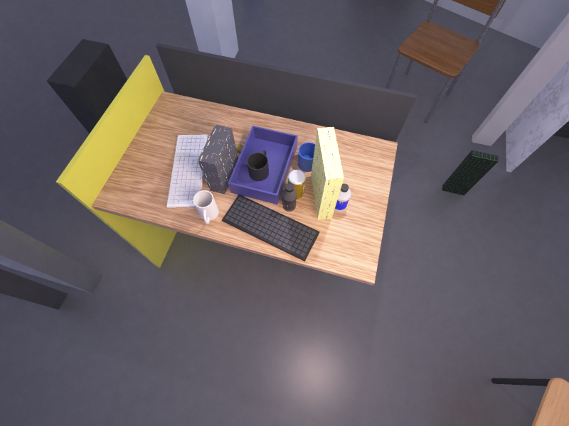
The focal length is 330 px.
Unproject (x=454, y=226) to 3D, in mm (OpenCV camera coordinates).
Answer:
(1118, 91, 2142)

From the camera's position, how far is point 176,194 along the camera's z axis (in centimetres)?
130.1

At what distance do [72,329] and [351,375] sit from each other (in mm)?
1594

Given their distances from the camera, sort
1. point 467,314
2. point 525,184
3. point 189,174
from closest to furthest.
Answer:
point 189,174 → point 467,314 → point 525,184

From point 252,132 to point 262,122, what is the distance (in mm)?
125

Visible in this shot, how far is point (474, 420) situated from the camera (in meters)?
1.660

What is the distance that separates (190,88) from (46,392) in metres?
1.766

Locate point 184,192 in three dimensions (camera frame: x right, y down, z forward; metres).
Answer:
(-0.403, -0.085, 1.310)

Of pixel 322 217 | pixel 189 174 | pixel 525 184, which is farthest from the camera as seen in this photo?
pixel 525 184

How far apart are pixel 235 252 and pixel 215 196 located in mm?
812

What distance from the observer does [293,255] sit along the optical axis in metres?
1.194

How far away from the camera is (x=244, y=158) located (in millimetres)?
1366

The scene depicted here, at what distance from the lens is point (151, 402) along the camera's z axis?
66.76 inches

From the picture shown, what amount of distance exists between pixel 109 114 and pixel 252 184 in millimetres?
616

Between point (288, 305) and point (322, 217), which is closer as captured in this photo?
point (322, 217)

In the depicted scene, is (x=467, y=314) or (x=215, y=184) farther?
(x=467, y=314)

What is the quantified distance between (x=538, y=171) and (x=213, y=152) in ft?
7.846

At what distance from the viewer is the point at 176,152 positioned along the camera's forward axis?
139.8 cm

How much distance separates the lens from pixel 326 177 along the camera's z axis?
3.302 feet

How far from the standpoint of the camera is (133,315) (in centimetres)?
189.2

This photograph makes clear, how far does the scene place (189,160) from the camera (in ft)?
4.518

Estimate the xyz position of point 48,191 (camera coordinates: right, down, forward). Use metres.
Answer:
(-1.642, -0.151, 2.264)
